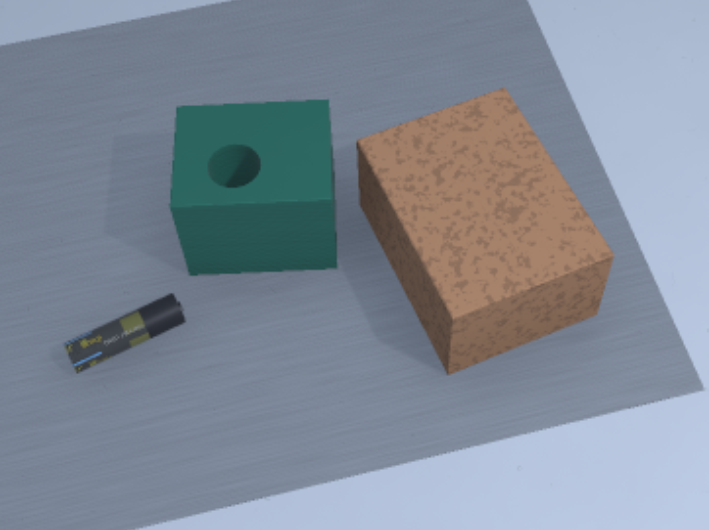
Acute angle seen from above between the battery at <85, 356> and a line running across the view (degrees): 28
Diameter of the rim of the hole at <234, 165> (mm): 29
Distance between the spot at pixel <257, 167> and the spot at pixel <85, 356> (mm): 139
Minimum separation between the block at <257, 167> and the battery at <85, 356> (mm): 19
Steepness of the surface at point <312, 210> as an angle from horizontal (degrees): 89
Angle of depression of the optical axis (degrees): 59
